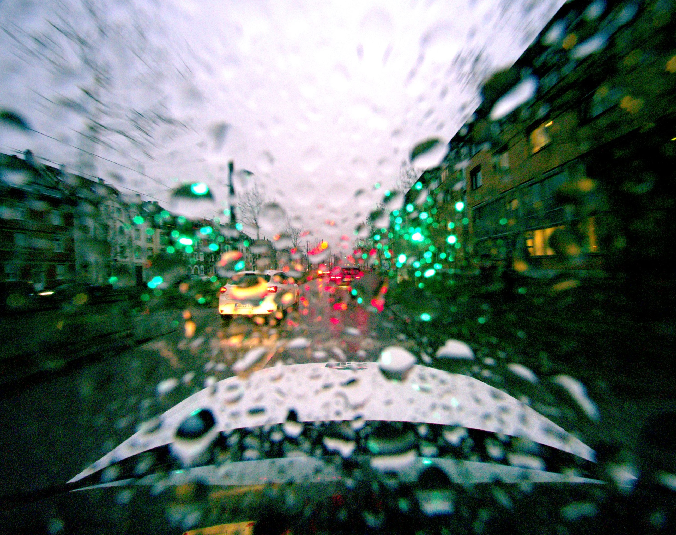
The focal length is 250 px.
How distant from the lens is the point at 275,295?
6.88 meters

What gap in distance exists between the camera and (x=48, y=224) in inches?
1264

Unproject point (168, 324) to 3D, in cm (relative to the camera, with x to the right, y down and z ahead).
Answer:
(-465, 152, 674)

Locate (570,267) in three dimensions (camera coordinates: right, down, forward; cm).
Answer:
(1271, 10, 1412)

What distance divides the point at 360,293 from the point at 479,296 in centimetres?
491

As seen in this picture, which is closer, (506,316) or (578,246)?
(506,316)

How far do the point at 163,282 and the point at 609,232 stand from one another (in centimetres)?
4576

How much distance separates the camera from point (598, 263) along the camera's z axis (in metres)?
13.1

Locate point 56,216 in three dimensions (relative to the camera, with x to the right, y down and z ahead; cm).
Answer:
(-3766, -635, 3323)

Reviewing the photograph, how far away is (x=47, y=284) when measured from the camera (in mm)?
31914

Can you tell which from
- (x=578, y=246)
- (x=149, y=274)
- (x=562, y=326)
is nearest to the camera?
(x=562, y=326)

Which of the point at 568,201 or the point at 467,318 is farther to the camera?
the point at 568,201

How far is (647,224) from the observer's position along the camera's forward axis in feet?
43.1

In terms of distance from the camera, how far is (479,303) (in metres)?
8.69

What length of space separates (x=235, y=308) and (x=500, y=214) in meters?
21.5

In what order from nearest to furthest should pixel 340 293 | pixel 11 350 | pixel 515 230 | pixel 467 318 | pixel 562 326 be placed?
pixel 11 350 → pixel 562 326 → pixel 467 318 → pixel 340 293 → pixel 515 230

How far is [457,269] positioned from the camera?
28.5 meters

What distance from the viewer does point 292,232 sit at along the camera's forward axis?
3019 cm

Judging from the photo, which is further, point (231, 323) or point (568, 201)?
point (568, 201)

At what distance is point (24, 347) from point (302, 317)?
5.30 meters

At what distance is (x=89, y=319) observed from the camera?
548 cm

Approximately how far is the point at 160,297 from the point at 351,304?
1353 centimetres

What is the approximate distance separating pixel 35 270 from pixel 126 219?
15.6m
